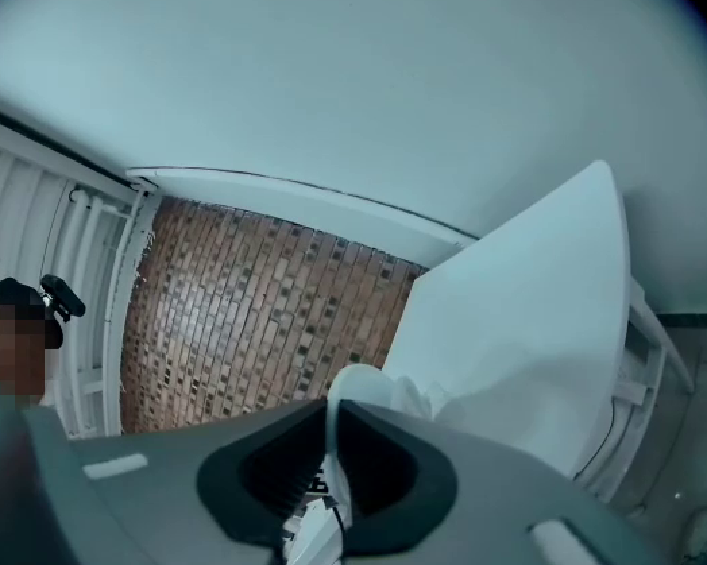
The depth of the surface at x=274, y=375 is 35.8 in.
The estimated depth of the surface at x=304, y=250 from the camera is 38.8 in.
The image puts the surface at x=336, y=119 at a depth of 12.6 in.
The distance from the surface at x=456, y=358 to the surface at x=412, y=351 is 10.2 in.
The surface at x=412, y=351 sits 23.0 in from the camera.
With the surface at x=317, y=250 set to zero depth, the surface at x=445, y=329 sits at -21.9 in.
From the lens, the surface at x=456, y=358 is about 13.2 in away.
